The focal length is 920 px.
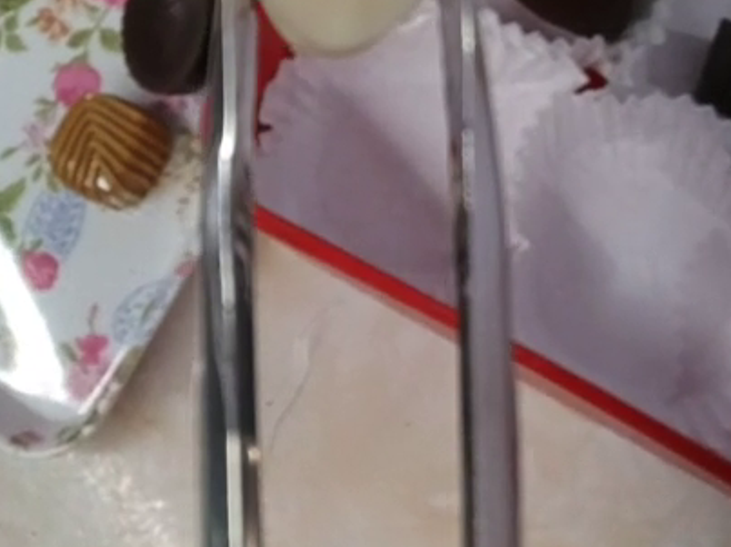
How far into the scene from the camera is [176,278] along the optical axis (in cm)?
23.2

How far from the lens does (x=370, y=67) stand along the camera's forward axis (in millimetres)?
232

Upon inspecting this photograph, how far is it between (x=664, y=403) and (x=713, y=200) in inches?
1.92

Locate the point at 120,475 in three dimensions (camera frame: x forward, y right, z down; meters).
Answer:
(0.239, -0.065, 0.054)

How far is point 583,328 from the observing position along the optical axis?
21.7cm

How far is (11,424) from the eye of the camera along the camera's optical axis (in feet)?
0.771

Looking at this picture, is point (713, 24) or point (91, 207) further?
point (91, 207)

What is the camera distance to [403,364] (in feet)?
0.751

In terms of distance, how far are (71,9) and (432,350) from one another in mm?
144

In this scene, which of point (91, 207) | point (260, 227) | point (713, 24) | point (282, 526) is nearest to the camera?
point (260, 227)

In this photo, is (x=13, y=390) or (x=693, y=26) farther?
(x=13, y=390)

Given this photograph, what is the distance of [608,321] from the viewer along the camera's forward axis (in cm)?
21.6

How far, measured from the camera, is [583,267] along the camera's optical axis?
0.719 feet

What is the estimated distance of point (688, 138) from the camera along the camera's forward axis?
204 millimetres

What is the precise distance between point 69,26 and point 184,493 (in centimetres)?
13.8

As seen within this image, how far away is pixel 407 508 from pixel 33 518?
0.104m

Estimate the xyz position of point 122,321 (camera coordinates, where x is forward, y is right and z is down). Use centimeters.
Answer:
(24.2, -6.5, 1.3)

